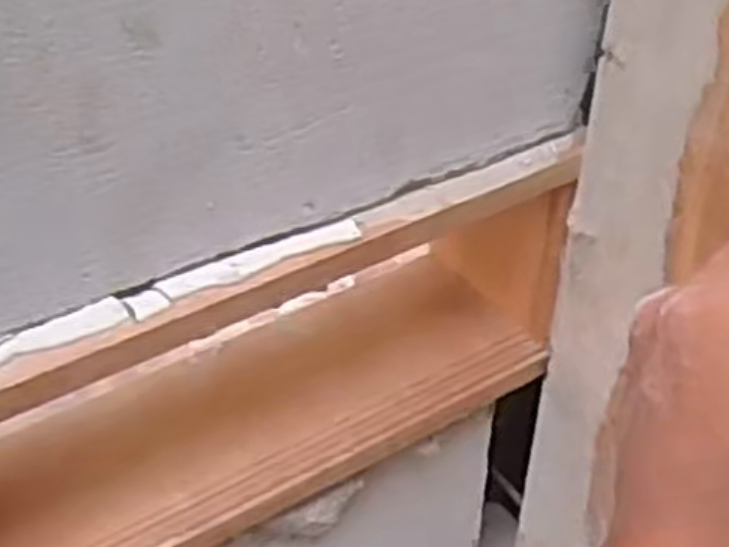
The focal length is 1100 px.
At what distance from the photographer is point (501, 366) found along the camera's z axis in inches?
23.95

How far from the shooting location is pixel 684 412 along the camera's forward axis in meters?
0.329

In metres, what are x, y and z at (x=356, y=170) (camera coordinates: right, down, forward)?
(-0.004, -0.045, 0.477)

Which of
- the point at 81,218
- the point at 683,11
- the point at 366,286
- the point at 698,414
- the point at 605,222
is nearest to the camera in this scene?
the point at 698,414

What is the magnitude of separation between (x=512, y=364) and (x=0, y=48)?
0.349m

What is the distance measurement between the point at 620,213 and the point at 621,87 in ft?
0.215

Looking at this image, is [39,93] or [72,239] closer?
[39,93]

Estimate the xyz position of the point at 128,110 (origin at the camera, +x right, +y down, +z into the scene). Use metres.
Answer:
(-0.084, -0.058, 0.389)

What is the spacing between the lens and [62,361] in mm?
417

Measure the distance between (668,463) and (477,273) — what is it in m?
0.309

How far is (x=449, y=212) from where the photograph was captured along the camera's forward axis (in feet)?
1.628

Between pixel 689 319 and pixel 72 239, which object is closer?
pixel 689 319

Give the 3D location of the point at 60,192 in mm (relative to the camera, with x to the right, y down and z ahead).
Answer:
(-109, -29, 392)

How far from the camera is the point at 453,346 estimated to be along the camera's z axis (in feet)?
1.981

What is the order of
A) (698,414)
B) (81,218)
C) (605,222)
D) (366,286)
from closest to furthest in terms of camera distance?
(698,414) < (81,218) < (605,222) < (366,286)

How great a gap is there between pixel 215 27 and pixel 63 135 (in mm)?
65

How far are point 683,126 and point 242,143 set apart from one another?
190 mm

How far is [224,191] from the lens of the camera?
0.431 meters

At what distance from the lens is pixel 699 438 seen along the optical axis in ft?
1.066

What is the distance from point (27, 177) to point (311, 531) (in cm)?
27.9

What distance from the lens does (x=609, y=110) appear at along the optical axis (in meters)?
0.509

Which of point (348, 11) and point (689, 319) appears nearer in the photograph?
point (689, 319)

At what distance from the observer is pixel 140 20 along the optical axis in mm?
373
